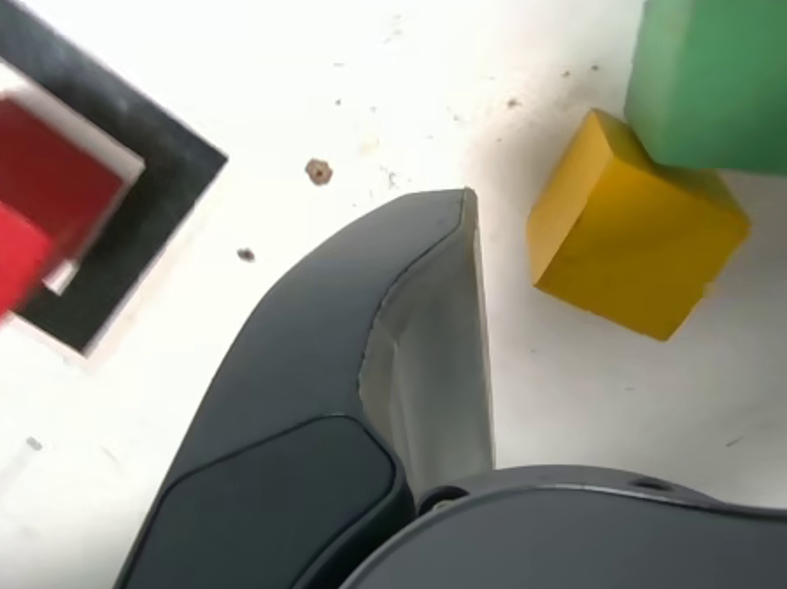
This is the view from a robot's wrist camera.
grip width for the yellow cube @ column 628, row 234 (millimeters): 51
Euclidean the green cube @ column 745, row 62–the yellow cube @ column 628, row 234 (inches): 2
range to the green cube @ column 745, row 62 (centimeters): 15
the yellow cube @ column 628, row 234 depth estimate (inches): 7
